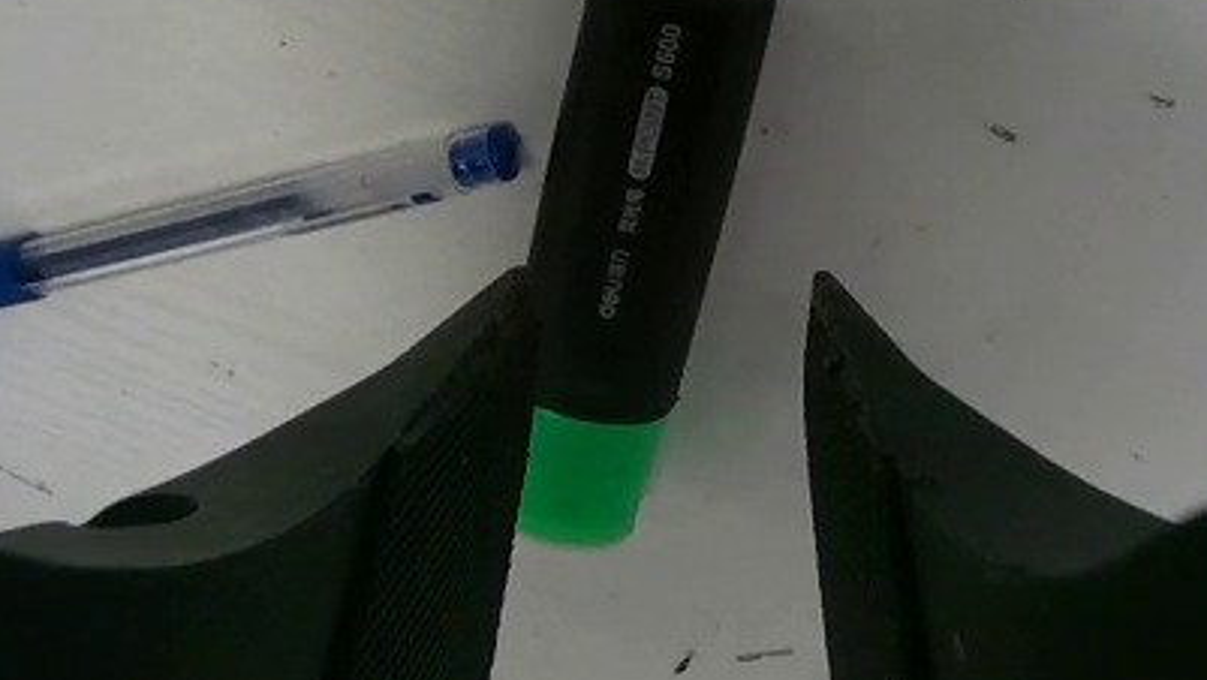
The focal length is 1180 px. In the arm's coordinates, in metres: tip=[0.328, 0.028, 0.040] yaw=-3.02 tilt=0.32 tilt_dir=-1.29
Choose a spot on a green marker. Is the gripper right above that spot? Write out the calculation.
Green marker: pixel (642, 118)
Where the gripper would land: (680, 210)
Gap right in the image ≈ -0.005 m
Gap up in the image ≈ 0.015 m
Image right, in the arm's axes = (cos(yaw), sin(yaw)) = (cos(-3.02), sin(-3.02)) = (-0.993, -0.121)
Image up, in the arm's axes = (-sin(yaw), cos(yaw)) = (0.121, -0.993)
Move = gap right * image right + gap up * image up = -0.005 * (-0.993, -0.121) + 0.015 * (0.121, -0.993) = (0.007, -0.014) m
New position = tip + move = (0.328, 0.028) + (0.007, -0.014) = (0.335, 0.014) m
Length of the move = sqrt(0.007^2 + (-0.014)^2) = 0.016 m
Lined up (within 0.02 m)? 0.016 < 0.02, so yes
